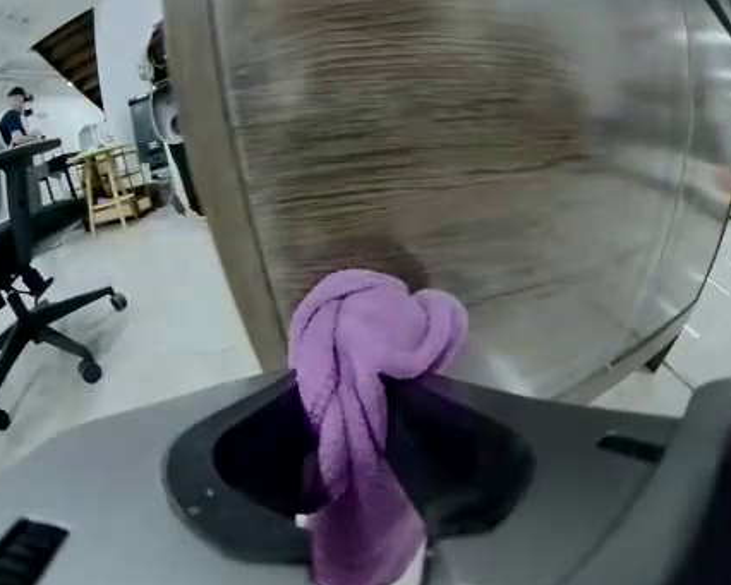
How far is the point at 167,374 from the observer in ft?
1.835

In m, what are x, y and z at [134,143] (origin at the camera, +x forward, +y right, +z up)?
(2.007, -2.684, 1.642)

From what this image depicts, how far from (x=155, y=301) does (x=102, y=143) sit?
1.863m

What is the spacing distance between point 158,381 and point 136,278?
29.37 inches

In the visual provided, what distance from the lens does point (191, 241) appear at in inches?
51.24

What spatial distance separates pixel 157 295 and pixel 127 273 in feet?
1.308

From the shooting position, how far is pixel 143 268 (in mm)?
1044

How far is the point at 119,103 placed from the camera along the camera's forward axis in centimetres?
165.1

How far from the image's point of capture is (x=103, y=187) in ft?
5.338

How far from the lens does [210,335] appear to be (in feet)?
2.266

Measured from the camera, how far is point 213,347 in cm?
65.1

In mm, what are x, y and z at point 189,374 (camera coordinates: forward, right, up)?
(569, -431, -223)

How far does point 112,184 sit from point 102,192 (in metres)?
0.483

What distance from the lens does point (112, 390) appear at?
1.616 feet

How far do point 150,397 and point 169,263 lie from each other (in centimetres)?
84.4

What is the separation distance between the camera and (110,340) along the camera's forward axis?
0.633 m

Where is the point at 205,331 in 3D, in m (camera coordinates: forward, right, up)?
(0.700, -0.473, -0.133)
